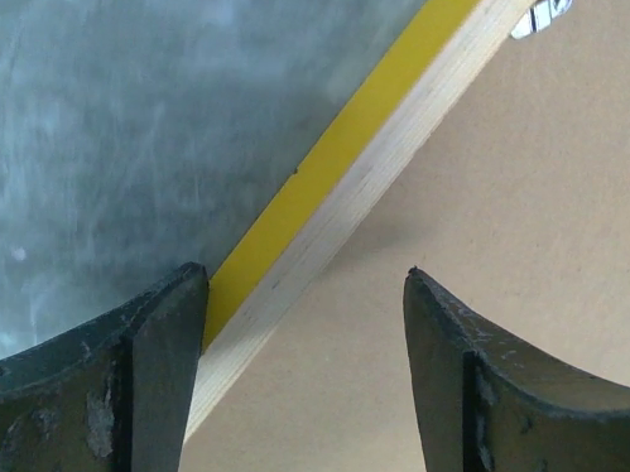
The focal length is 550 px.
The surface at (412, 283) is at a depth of 135 mm.
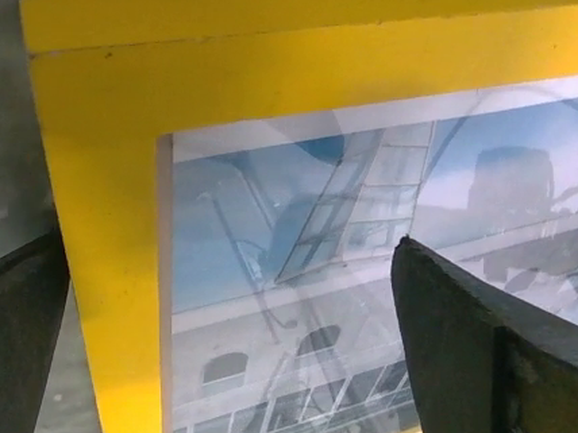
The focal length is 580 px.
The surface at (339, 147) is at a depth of 152 mm.
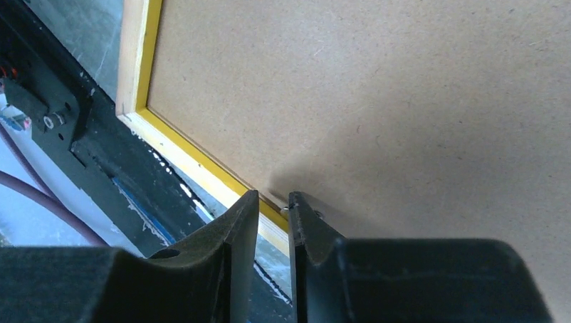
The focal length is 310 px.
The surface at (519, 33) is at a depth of 86 mm.
